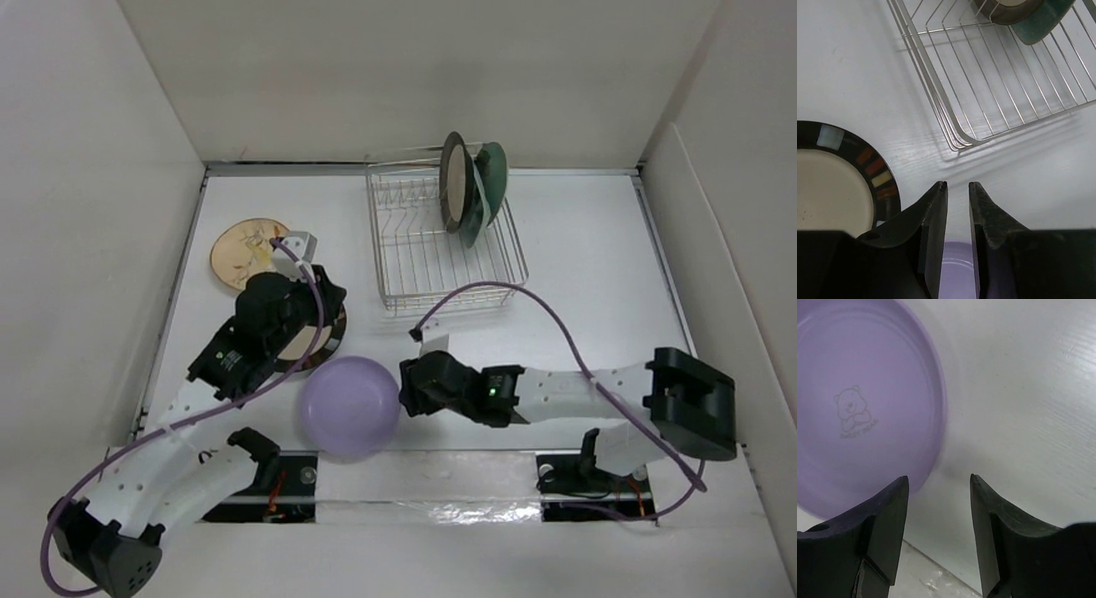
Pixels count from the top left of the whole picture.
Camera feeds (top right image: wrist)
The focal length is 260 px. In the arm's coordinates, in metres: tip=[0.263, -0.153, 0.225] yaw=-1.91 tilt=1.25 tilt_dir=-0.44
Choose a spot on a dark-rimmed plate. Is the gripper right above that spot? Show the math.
Dark-rimmed plate: at (810, 187)
Spot straight below the gripper: (914, 223)
Error right in the picture ≈ -0.127 m
Error up in the picture ≈ 0.037 m
Picture right, in the arm's axes = (cos(yaw), sin(yaw)) = (cos(-1.91), sin(-1.91)) = (-0.333, -0.943)
Picture up, in the arm's axes = (-sin(yaw), cos(yaw)) = (0.943, -0.333)
Move = error right × picture right + error up × picture up = -0.127 × (-0.333, -0.943) + 0.037 × (0.943, -0.333) = (0.077, 0.107) m
New position = tip + move = (0.263, -0.153) + (0.077, 0.107) = (0.340, -0.046) m
Length of the move = √(0.077² + 0.107²) = 0.132 m
Lined up (within 0.02 m)? 0.132 ≥ 0.02, so no
